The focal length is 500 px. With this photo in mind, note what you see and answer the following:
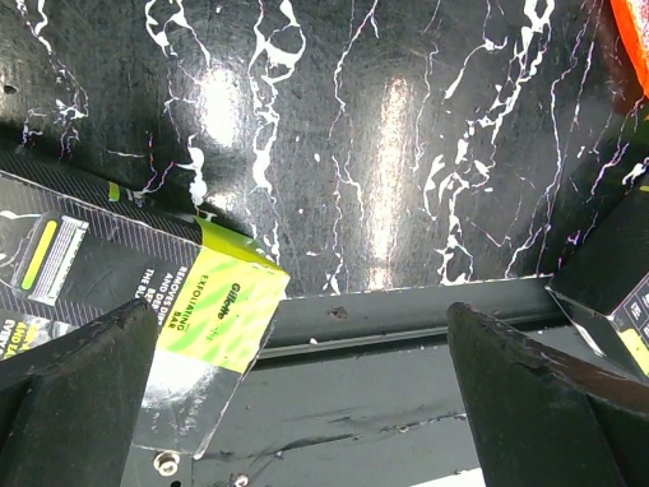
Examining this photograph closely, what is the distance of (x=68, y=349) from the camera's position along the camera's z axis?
0.319ft

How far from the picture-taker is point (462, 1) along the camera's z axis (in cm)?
27.0

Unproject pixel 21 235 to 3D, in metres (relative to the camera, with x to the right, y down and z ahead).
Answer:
(-0.108, -0.003, 0.172)

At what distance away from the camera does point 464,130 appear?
297mm

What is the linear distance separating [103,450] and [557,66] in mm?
319

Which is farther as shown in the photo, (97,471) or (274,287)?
(274,287)

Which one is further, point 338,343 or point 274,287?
point 338,343

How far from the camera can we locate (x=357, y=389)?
1.067 ft

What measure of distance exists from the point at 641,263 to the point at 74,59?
0.35 m

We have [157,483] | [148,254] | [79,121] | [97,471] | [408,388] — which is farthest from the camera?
[408,388]

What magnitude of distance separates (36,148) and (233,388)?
13.7cm

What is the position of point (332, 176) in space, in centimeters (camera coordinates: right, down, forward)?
(0.4, -3.6, 27.2)

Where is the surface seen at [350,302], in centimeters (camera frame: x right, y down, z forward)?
(1.6, 3.7, 30.9)

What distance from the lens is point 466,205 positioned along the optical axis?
1.033ft

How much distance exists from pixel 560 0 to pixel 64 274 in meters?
0.30

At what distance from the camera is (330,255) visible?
28.7 centimetres

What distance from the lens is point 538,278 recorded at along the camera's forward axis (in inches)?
14.40

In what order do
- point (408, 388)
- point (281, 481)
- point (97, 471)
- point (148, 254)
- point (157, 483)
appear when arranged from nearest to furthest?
1. point (97, 471)
2. point (148, 254)
3. point (157, 483)
4. point (281, 481)
5. point (408, 388)

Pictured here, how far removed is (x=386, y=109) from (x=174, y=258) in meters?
0.14

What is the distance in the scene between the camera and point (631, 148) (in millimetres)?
357

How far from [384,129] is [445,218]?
0.07m

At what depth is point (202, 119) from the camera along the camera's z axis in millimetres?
236
